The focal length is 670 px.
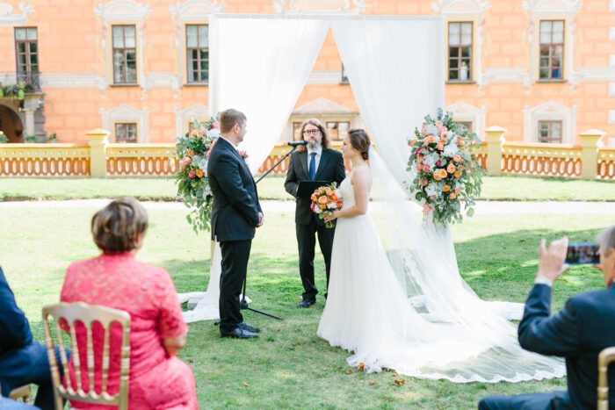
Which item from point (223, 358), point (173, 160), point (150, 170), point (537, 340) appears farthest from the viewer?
point (150, 170)

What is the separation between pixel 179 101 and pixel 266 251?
13837 millimetres

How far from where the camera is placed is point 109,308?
2932 millimetres

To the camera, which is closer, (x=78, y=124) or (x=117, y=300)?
(x=117, y=300)

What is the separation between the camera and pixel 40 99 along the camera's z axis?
75.4ft

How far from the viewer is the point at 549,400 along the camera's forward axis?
313 cm

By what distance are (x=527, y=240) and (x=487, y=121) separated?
1250 cm

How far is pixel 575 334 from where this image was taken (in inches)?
109

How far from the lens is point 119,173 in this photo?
2005 cm

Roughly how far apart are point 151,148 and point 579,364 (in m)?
18.2

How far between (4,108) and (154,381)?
23.9 meters

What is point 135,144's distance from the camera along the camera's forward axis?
65.3ft

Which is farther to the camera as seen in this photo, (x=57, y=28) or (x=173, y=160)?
(x=57, y=28)

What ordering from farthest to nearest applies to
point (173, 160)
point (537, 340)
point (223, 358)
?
point (173, 160) > point (223, 358) > point (537, 340)

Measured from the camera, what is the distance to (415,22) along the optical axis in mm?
7465

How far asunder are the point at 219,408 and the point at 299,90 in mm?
4079

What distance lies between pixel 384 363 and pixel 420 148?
2.43 meters

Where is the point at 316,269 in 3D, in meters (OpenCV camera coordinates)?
(0.13, 0.89, 9.30)

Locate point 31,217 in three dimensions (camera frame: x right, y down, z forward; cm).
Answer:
(-552, 25, 1341)

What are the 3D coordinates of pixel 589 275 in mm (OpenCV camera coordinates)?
(3557, 888, 8484)

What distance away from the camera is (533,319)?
2.99 meters

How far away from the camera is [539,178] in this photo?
18656 millimetres

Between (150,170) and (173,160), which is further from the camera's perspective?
(150,170)
